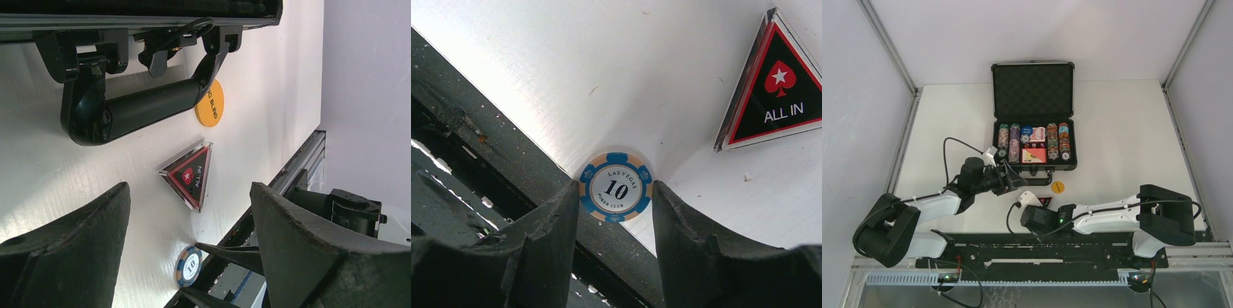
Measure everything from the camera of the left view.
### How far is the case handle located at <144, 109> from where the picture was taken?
I'd estimate 175 millimeters.

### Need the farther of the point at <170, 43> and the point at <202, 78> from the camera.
The point at <202, 78> is more distant.

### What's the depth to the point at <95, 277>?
Roughly 93 millimeters from the viewpoint.

